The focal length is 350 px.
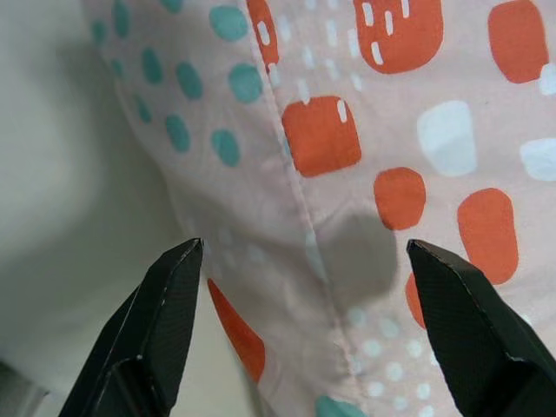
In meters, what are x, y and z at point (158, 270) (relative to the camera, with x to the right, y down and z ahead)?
(-0.030, 0.017, 0.089)

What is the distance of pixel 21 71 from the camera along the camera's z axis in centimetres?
18.9

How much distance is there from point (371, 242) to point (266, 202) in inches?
1.50

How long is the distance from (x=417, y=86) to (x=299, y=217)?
5.9 cm

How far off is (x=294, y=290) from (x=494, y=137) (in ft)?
0.288

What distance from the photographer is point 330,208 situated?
11.1 centimetres

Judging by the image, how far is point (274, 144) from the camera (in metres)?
0.104

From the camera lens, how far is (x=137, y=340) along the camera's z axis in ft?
0.231

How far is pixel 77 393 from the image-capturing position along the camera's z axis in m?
0.062

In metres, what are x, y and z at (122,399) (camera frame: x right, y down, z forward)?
(-0.030, 0.038, 0.068)

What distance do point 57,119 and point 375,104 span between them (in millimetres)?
172

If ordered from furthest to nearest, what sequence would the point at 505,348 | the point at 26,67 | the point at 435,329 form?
the point at 26,67, the point at 435,329, the point at 505,348

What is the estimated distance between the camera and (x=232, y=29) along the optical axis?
10.3 cm

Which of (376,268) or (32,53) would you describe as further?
(32,53)

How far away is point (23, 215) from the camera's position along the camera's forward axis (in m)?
0.188

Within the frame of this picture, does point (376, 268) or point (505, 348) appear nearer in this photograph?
point (505, 348)

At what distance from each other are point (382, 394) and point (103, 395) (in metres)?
0.106

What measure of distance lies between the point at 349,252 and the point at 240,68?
0.068 metres

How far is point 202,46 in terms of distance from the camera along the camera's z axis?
0.353 ft

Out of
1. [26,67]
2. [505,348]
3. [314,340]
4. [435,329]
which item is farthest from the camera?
[26,67]

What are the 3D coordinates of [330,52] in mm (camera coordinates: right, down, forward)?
(17, -48, 112)

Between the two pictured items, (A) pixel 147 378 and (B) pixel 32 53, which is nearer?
(A) pixel 147 378
